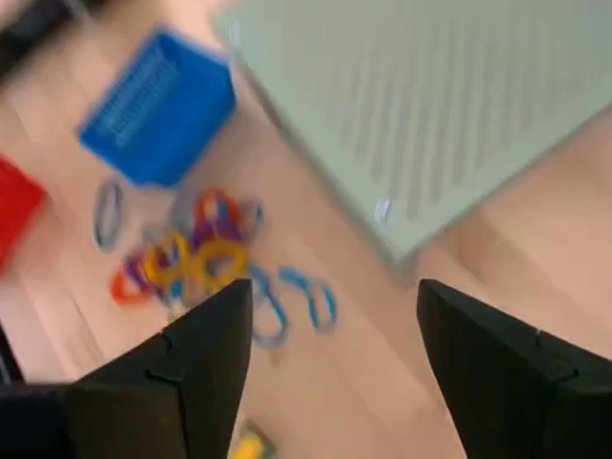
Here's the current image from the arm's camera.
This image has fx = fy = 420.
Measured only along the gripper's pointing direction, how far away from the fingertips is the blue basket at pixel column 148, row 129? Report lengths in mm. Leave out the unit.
396
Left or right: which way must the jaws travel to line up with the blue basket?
left
